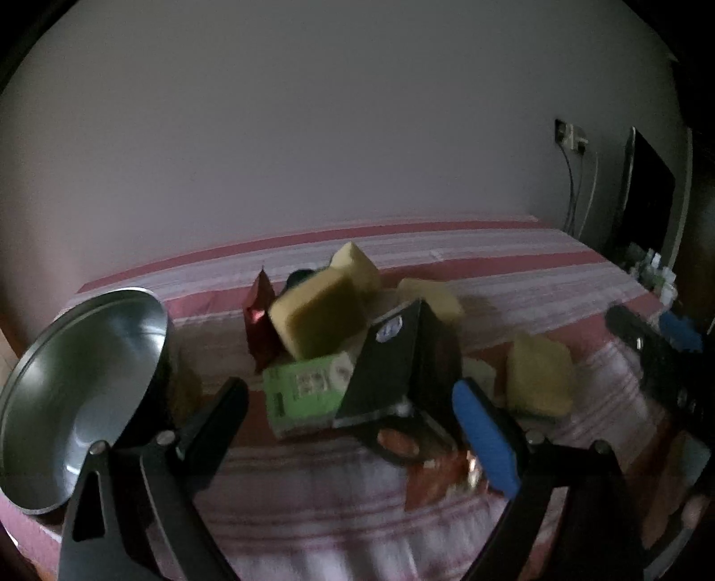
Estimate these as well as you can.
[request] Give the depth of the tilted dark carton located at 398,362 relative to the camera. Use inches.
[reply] Depth: 5.4 in.
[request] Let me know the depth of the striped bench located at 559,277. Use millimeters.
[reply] Maybe 340 mm.
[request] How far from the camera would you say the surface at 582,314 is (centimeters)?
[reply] I'd say 26.4 cm.
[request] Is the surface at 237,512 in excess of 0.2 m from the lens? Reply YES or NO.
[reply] NO
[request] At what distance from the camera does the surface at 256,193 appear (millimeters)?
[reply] Maybe 473 mm.
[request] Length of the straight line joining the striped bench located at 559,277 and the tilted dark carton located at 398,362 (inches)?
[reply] 14.7 in
